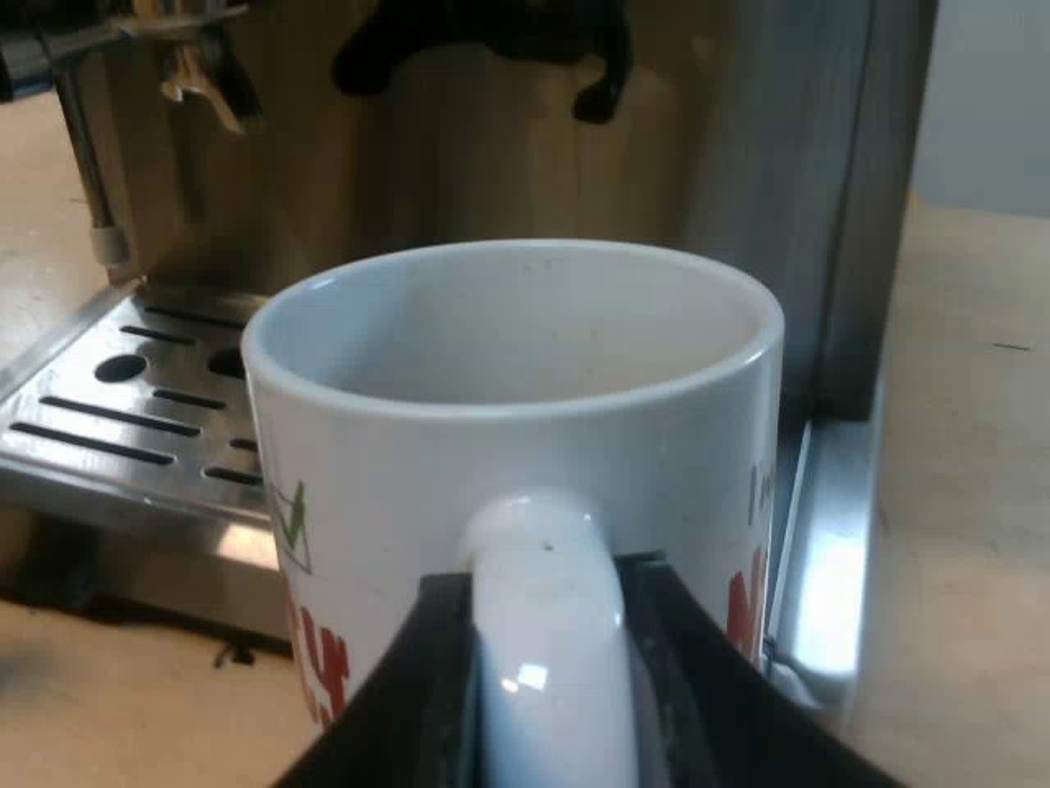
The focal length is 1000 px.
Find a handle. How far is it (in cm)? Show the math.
Position in the image: (548, 600)
Endpoints: (482, 647), (627, 637)
Span in pixels = √((627 − 482)² + (647 − 637)²) = 145 px
Physical span ≈ 1.4 cm
Depth = focal length × physical span / span in pixels = 1000 × 1.4 / 145 = 9.7 cm
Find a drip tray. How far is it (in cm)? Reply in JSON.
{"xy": [128, 434], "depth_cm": 36.1}
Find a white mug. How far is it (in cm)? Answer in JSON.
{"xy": [515, 414], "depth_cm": 12.0}
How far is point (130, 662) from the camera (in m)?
0.351
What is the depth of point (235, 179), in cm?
38.1
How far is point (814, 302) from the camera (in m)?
0.339
